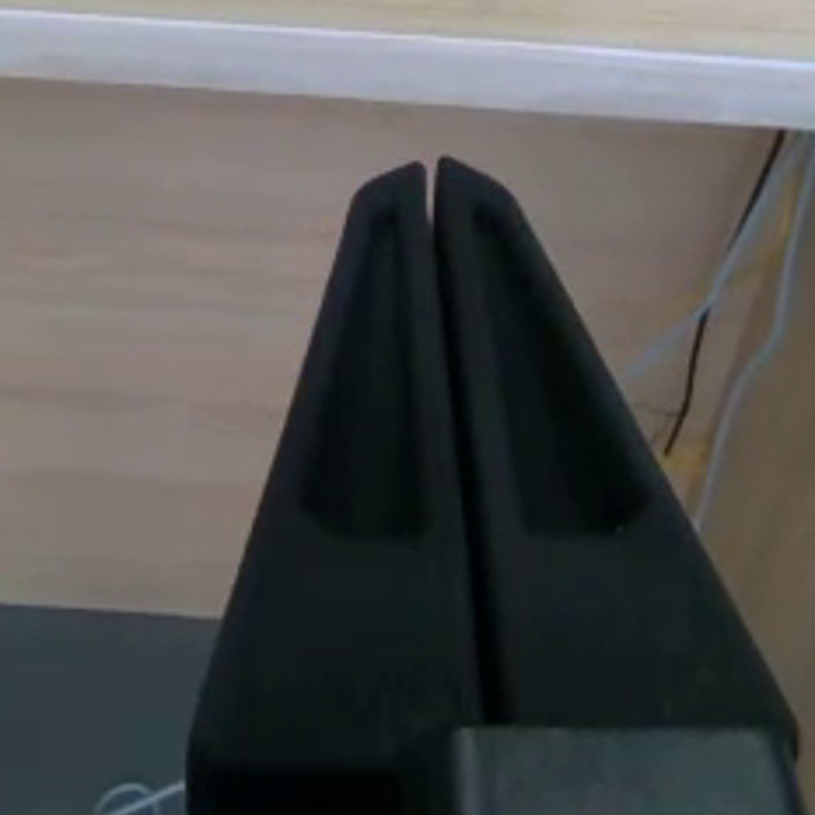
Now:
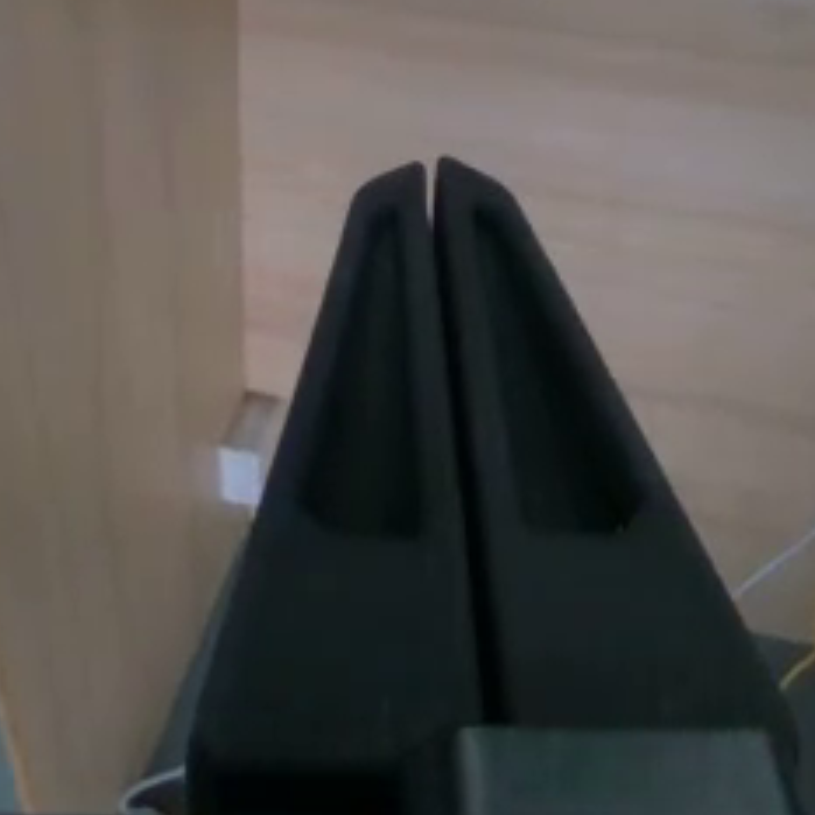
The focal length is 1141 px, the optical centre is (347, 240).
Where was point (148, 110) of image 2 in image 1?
out of view
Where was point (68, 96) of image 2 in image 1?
out of view
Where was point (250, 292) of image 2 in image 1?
out of view
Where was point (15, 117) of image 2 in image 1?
out of view
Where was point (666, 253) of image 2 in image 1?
[309, 275]
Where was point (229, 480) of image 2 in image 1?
out of view
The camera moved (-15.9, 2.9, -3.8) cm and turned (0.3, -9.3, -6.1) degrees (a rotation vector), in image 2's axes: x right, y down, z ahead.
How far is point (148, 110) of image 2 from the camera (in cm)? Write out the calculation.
Same point in image 1: out of view, so can't triangulate
Estimated depth ≈ 79.0 cm
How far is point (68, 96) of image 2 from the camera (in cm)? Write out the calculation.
Same point in image 1: out of view, so can't triangulate
Estimated depth ≈ 66.1 cm
